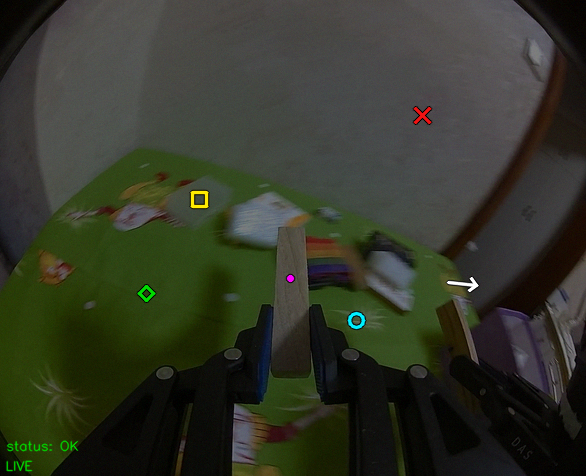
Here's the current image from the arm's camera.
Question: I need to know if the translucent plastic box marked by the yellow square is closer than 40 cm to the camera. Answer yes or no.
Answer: yes

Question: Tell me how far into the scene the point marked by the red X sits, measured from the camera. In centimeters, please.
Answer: 28.7 cm

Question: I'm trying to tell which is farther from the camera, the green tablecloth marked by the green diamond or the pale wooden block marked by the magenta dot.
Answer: the green tablecloth

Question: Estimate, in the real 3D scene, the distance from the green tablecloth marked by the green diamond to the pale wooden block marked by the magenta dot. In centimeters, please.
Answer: 14.9 cm

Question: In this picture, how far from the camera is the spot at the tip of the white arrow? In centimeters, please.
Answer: 156.5 cm

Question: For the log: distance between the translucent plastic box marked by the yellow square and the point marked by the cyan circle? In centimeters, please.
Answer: 24.2 cm

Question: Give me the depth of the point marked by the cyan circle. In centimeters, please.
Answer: 25.0 cm

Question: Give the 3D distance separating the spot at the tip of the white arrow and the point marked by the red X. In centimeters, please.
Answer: 207.6 cm

